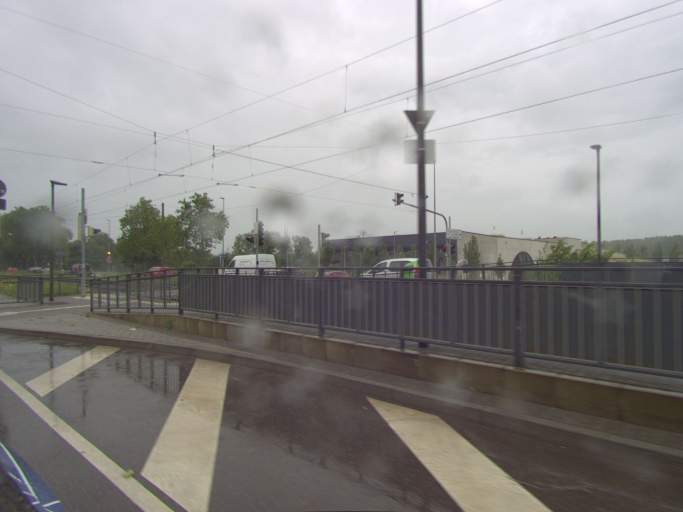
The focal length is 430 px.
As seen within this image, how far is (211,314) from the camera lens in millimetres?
8314

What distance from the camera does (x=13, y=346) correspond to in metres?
8.37

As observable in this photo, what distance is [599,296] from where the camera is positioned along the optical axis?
1161cm

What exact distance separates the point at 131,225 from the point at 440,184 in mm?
59691

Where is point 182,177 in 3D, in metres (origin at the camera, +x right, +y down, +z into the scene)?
(-7.91, -3.82, 21.55)

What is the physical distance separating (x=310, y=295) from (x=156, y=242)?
67.9 m

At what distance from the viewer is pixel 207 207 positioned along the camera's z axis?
196 feet

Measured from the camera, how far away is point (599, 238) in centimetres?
1377

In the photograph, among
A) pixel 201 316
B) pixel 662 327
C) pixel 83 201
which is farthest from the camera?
pixel 83 201

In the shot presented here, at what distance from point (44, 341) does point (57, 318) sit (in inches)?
121

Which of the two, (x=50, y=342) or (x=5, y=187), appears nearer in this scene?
(x=50, y=342)

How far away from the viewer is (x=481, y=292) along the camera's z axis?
1397 centimetres

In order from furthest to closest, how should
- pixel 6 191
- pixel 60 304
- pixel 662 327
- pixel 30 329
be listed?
1. pixel 60 304
2. pixel 6 191
3. pixel 30 329
4. pixel 662 327

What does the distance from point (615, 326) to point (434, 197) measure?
3237 centimetres

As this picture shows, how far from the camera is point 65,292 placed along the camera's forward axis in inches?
782

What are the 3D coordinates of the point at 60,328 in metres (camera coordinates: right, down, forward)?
(-6.25, 1.56, 9.69)

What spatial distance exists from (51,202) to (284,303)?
14.9 m

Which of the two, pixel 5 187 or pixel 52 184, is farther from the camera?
pixel 52 184

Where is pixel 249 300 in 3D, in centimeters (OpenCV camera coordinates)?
(-157, 73, 730)

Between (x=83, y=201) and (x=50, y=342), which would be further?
(x=83, y=201)

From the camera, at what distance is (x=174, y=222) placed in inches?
2738

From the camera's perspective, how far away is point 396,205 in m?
27.5

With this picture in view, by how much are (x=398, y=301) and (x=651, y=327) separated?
2546 mm
